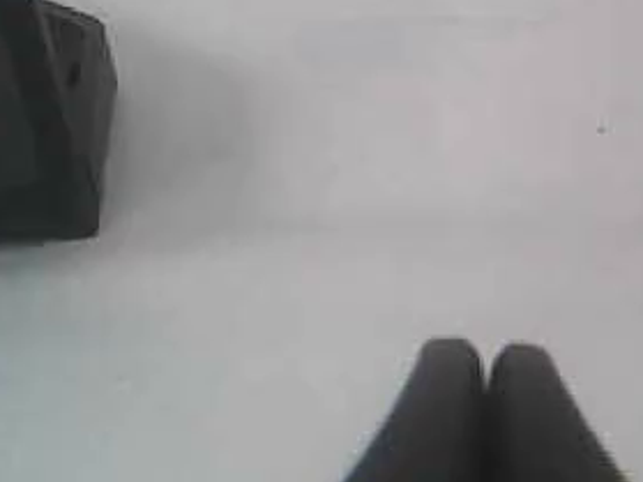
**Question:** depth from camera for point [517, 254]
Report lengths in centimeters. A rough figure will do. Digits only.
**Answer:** 36

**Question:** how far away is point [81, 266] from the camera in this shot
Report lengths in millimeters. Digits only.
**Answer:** 382

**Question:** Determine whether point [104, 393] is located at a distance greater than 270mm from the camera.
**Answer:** Yep

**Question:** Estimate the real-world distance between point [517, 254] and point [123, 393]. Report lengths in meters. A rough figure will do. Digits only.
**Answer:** 0.12

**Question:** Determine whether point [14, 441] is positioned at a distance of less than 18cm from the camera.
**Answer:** Nope

